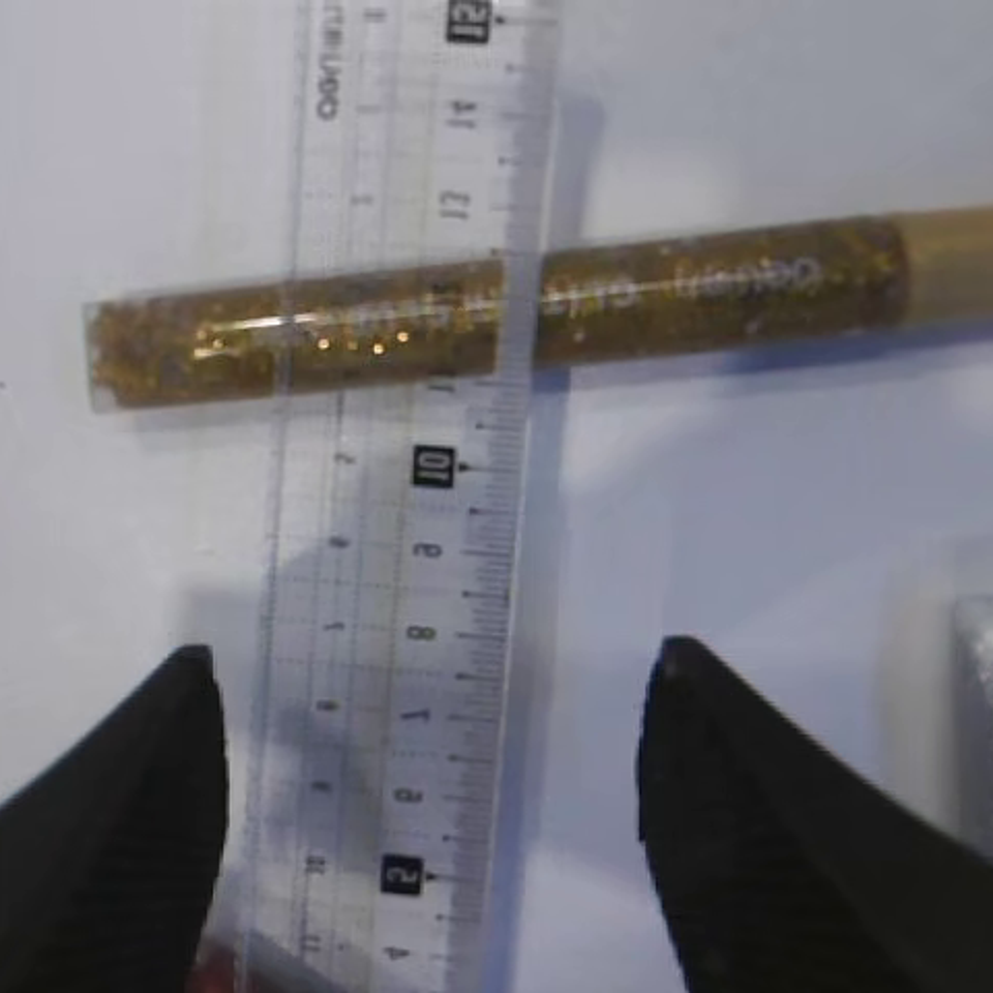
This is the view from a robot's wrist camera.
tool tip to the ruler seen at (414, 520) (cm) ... 1.8
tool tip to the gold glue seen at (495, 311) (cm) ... 4.3
